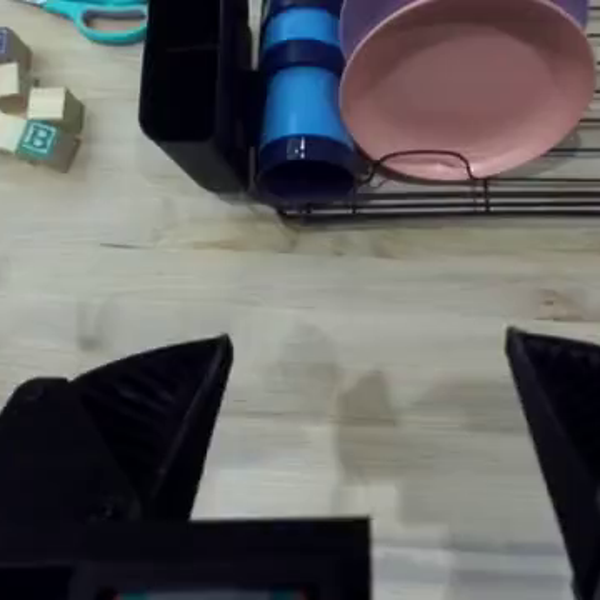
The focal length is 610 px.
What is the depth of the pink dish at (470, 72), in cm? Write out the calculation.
True span ~ 17.4 cm
Opposite edges: (340, 90), (594, 90)
Span in pixels = 594 - 340 = 254 px
Distance from the camera = focal length * true span / span in pixels = 610 * 17.4 / 254 = 41.8 cm
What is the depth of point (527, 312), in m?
0.496
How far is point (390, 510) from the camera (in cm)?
46.5
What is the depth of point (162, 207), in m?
0.525
